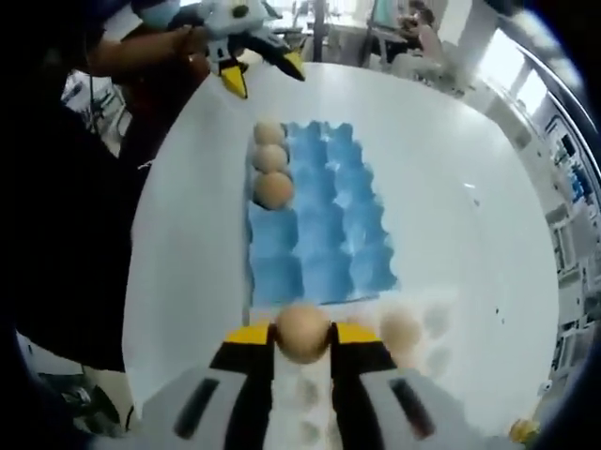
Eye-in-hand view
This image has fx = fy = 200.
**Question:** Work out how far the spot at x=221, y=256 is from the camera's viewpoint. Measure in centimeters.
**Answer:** Approximately 20.9 cm.

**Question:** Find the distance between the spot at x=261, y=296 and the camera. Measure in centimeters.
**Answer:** It's roughly 16.9 cm from the lens.

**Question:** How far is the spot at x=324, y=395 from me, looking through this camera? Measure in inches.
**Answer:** Its depth is about 5.3 in.

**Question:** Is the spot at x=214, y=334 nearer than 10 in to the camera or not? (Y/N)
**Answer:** Y

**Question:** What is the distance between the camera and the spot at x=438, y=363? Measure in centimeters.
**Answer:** Its depth is about 14.8 cm.

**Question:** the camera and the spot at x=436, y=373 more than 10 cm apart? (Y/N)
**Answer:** Y

